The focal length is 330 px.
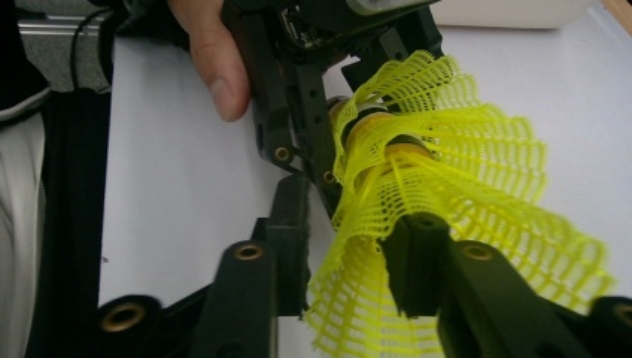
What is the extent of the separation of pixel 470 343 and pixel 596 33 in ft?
1.39

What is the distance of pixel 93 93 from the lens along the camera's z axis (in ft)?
1.04

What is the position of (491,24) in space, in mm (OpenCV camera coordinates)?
(162, -142, 297)

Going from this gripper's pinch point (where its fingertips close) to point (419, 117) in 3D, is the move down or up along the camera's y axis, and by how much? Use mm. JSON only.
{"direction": "up", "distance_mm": 32}

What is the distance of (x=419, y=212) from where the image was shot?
8.0 cm

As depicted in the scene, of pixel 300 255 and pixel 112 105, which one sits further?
pixel 112 105

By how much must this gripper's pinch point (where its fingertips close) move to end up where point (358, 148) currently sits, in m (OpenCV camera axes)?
(0.008, -0.018, 0.012)

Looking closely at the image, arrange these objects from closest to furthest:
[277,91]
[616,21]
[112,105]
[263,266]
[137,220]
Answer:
[263,266]
[277,91]
[137,220]
[112,105]
[616,21]

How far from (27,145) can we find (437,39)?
0.997 ft

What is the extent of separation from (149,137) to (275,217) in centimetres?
14.7

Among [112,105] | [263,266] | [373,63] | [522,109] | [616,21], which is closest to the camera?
[263,266]

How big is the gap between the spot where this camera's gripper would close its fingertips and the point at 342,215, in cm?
1.9

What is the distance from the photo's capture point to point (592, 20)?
0.35 m

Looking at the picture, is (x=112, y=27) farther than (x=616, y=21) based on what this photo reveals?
No

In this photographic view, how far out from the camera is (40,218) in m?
0.24

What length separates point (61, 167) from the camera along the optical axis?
0.26 m

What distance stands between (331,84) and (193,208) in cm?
13.0

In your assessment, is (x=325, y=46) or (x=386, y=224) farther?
(x=325, y=46)

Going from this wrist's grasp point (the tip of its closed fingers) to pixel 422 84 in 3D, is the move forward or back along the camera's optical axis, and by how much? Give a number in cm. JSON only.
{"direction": "forward", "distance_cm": 2.3}

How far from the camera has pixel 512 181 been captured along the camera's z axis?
0.417 ft

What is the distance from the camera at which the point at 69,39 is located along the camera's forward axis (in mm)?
1184

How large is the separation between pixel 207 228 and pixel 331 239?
0.222 ft

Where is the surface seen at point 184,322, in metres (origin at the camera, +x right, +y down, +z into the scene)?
(-0.025, 0.027, 0.061)

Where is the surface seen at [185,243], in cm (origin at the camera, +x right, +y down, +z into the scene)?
(-6.7, 3.4, 16.7)

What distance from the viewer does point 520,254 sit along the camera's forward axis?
0.09m

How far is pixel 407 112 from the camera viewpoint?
141 mm

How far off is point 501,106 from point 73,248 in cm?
35.4
